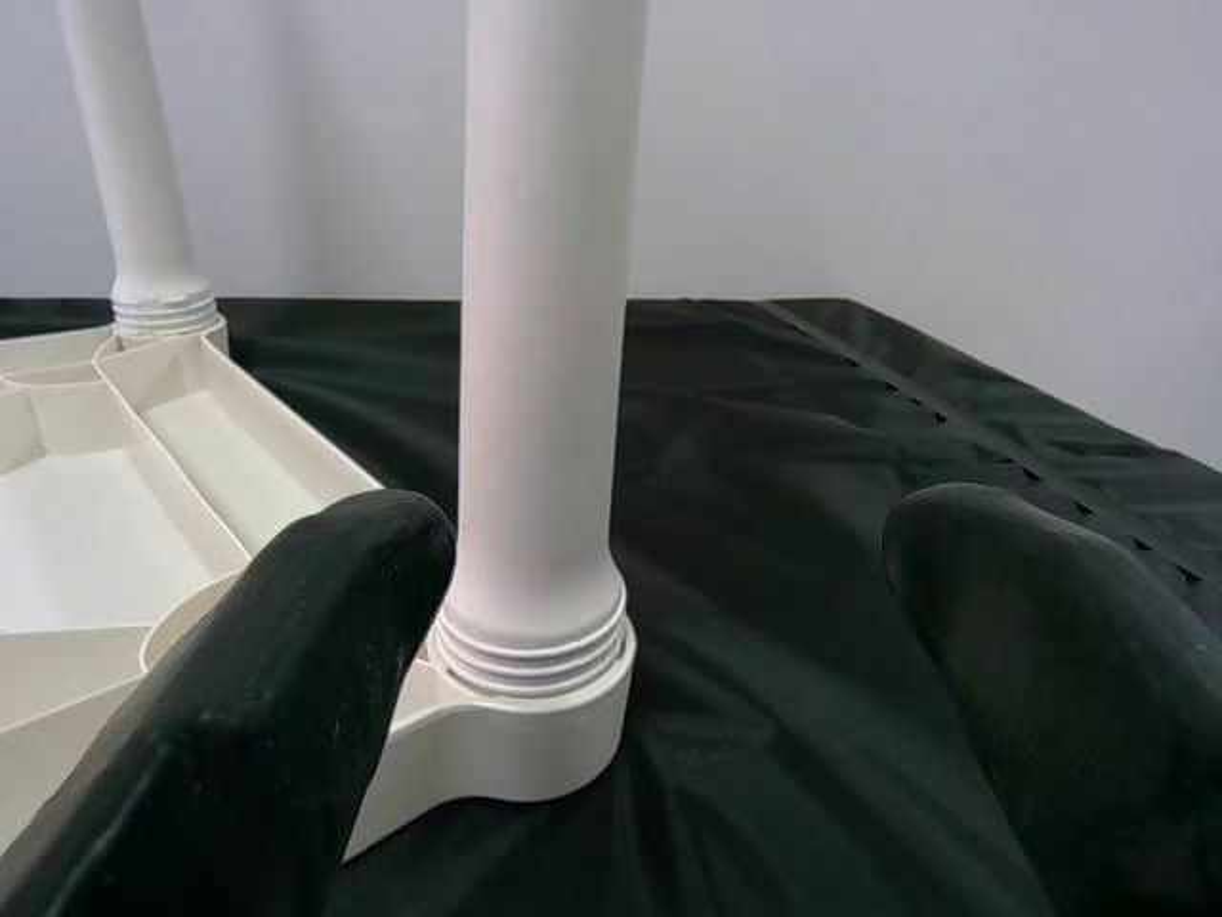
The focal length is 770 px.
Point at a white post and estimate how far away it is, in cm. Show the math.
Position in the image: (531, 616)
Edge pixels: (462, 341), (619, 350)
Apparent span = sqrt((619 - 462)**2 + (350 - 341)**2) = 157 px
True span ~ 3.6 cm
Depth = focal length * true span / apparent span = 770 * 3.6 / 157 = 17.7 cm
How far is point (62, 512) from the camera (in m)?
0.314
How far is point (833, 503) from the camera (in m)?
0.368
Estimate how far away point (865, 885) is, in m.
0.185
